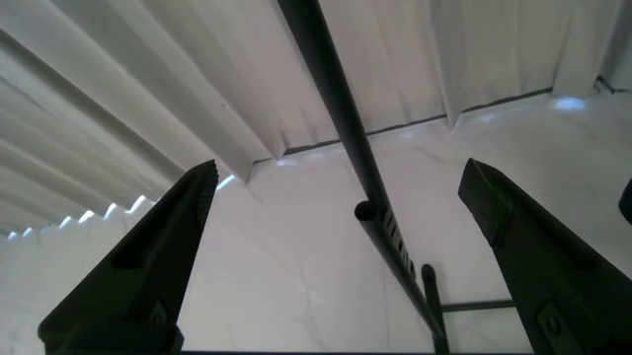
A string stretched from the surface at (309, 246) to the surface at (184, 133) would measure 0.69m.
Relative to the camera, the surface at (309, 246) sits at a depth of 1.21m.
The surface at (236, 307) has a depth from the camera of 1.18m.
